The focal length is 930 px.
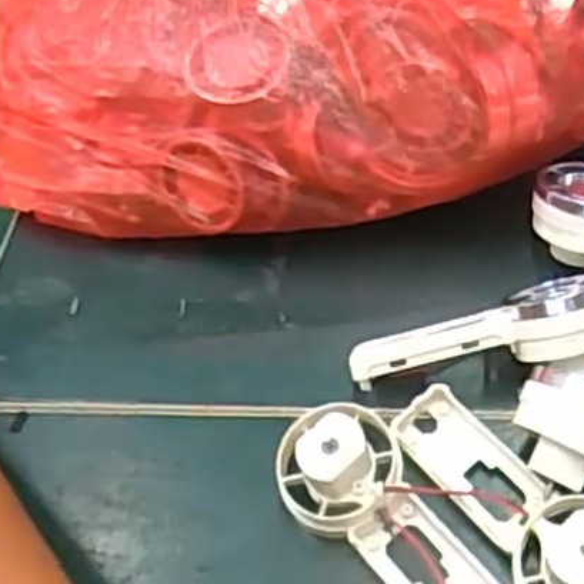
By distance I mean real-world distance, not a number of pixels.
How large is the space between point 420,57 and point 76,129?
145mm

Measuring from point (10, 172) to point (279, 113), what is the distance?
0.425 ft

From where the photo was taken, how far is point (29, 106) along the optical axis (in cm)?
39.7

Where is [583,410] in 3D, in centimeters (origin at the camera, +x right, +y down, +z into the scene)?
(8.8, 3.6, 27.8)

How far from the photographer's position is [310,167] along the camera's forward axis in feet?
1.112

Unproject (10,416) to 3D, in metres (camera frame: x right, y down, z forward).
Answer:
(-0.100, 0.043, 0.363)

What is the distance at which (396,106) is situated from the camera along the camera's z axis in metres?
0.328

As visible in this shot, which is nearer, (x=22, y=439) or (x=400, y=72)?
(x=400, y=72)

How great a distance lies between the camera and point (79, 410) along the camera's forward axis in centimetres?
36.0

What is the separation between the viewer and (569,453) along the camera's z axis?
0.921ft

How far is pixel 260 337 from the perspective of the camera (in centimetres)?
35.7

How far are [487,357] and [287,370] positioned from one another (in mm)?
73

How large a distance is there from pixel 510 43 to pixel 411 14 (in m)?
0.039

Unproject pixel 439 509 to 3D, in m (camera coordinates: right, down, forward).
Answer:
(0.047, 0.068, 0.299)

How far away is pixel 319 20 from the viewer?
332 mm

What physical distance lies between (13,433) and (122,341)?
1.90 inches

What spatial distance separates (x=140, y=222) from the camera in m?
0.380

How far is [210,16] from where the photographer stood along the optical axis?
339 mm

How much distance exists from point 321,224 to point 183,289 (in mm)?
62
